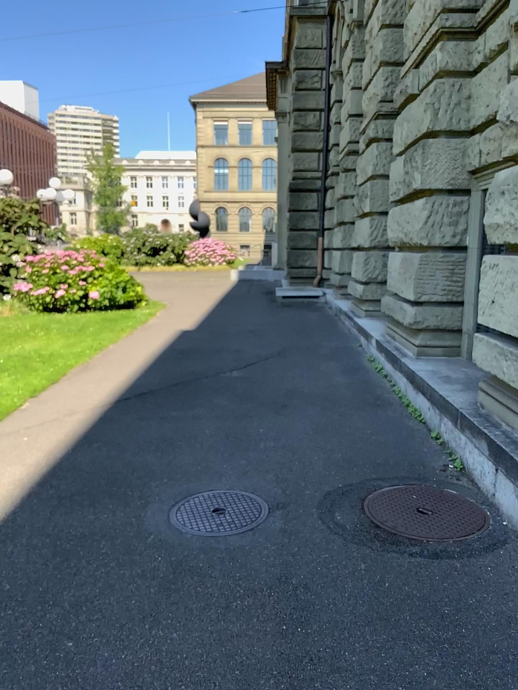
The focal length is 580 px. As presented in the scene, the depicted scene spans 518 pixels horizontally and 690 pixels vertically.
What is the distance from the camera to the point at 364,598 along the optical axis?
2.37 metres

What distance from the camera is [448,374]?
4.53 metres

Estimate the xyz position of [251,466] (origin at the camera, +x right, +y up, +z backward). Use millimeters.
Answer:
(-46, -838, -3764)

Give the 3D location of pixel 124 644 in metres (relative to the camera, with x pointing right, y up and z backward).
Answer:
(-0.50, -1.14, -2.15)

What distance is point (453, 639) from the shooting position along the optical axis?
84.6 inches

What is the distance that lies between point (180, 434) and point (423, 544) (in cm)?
210

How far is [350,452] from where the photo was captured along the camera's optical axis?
3.95 metres

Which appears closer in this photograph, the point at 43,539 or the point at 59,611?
the point at 59,611

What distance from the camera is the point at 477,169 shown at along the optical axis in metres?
4.74

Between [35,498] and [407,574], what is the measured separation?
2.09 m

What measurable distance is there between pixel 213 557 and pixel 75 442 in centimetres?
189

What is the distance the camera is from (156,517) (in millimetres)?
3092

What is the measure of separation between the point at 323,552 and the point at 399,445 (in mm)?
1553

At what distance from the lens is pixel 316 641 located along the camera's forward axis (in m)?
2.14

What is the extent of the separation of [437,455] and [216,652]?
2.26 m

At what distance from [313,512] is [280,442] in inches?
41.8

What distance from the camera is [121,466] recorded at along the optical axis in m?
3.77

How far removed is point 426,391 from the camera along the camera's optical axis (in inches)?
176

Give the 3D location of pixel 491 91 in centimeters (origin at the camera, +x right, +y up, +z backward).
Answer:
(182, 193, -453)
